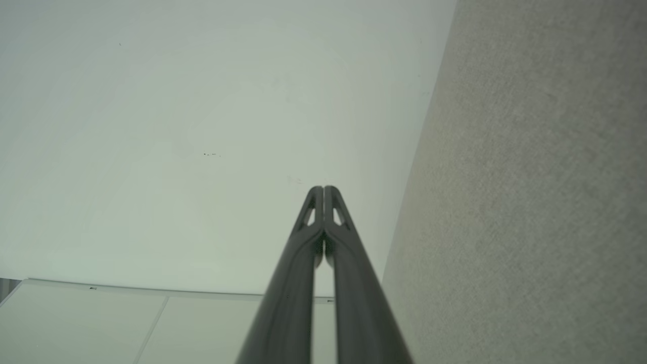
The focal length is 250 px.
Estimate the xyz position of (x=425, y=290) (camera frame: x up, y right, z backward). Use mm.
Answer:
(-152, 141, -333)

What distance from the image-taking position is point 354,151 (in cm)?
67.4

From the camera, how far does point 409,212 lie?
1.352 ft

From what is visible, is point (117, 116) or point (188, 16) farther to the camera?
point (117, 116)

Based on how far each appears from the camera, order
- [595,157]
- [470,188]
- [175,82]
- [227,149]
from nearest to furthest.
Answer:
1. [595,157]
2. [470,188]
3. [175,82]
4. [227,149]

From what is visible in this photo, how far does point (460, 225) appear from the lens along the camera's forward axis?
0.798 ft

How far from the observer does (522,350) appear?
16.5 cm

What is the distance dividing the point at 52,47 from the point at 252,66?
46.5 centimetres

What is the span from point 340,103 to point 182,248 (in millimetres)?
784

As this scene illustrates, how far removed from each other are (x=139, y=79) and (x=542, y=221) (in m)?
0.752

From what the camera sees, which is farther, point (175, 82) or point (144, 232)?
point (144, 232)

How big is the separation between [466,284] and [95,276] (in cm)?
139.4

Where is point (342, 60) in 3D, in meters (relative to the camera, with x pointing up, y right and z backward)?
(0.258, 0.044, -0.536)

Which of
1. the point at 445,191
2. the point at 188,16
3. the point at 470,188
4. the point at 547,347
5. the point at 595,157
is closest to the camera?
the point at 595,157

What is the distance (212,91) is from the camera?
1.911 feet

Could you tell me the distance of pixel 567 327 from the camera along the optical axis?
0.439ft

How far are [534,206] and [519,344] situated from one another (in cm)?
10.1

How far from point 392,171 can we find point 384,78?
266 millimetres

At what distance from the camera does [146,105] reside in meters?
0.607

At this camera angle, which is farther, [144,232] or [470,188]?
[144,232]

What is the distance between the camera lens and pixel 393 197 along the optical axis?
2.522 ft

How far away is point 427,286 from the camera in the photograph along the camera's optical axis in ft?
1.069

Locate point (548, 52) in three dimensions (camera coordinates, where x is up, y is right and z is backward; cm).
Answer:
(7.7, 13.9, -14.4)
